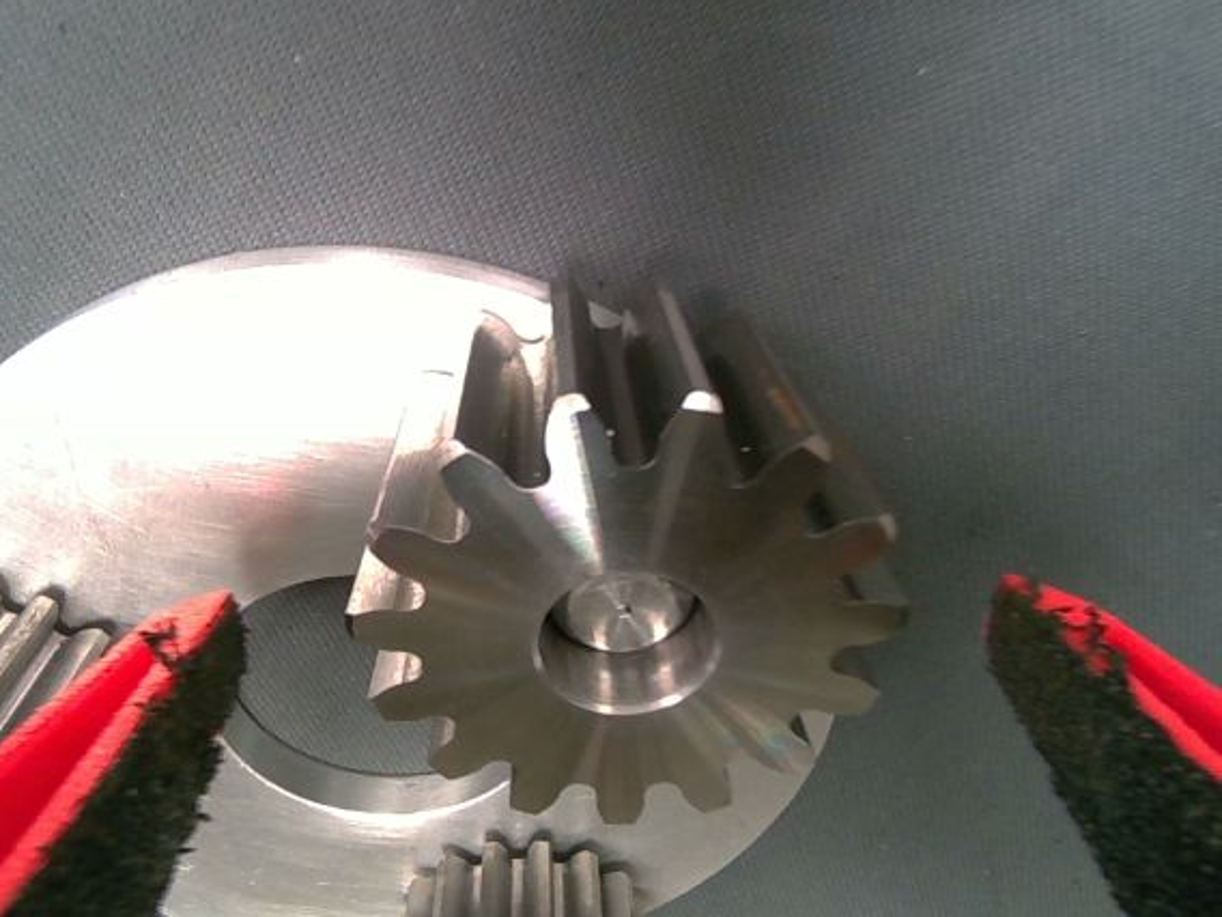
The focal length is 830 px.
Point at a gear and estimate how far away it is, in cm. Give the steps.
Location: (635, 618)
Endpoints: (473, 772), (798, 401)
Size in the image = √((798 − 473)² + (772 − 401)²) = 493 px
Actual size ≈ 4.9 cm
Depth = focal length × actual size / size in the image = 830 × 4.9 / 493 = 8.2 cm
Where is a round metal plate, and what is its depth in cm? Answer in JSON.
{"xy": [192, 440], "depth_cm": 10.0}
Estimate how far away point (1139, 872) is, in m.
0.072
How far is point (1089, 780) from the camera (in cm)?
7.8
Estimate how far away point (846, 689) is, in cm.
7.9
